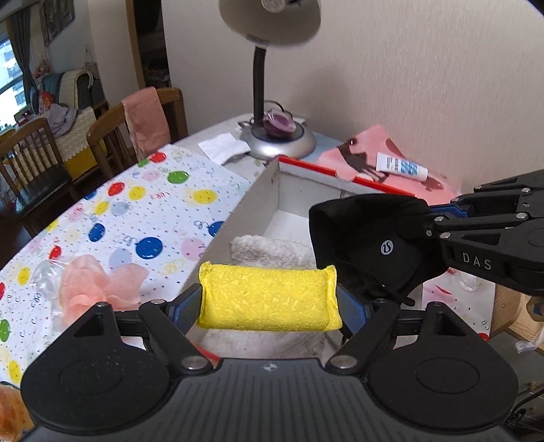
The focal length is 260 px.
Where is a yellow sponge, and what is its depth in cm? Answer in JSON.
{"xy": [240, 298], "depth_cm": 13.2}
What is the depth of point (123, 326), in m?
0.080
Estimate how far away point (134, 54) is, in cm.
138.9
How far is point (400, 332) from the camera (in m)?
0.083
